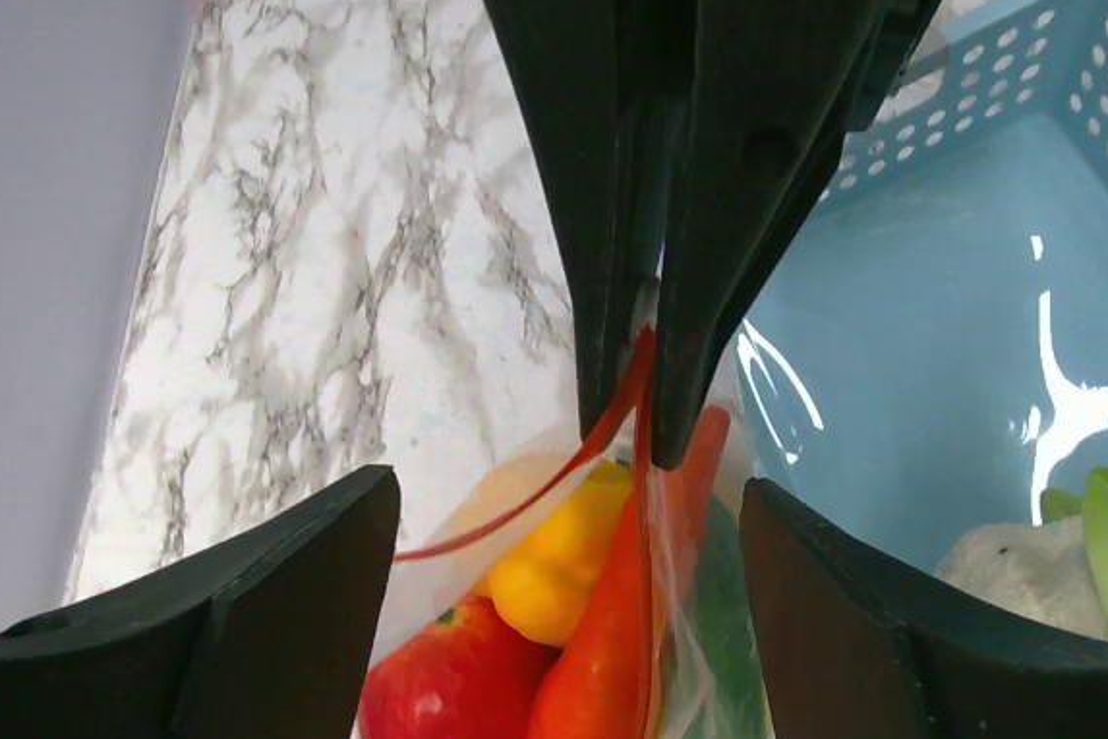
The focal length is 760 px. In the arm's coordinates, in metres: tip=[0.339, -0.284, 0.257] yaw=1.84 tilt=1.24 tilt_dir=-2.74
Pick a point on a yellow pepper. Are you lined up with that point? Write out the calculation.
Yellow pepper: at (540, 587)
Going straight down, the gripper lands at: (756, 597)
Error right in the picture ≈ -0.052 m
Error up in the picture ≈ -0.005 m
Picture right, in the arm's axes = (cos(yaw), sin(yaw)) = (cos(1.84), sin(1.84)) = (-0.266, 0.964)
Picture up, in the arm's axes = (-sin(yaw), cos(yaw)) = (-0.964, -0.266)
Move = error right · picture right + error up · picture up = -0.052 · (-0.266, 0.964) + (-0.005) · (-0.964, -0.266) = (0.019, -0.049) m
Target = tip + move = (0.339, -0.284) + (0.019, -0.049) = (0.358, -0.333) m
Distance to move = √(0.019² + (-0.049)²) = 0.053 m
Lined up (within 0.02 m)? 0.053 ≥ 0.02, so no
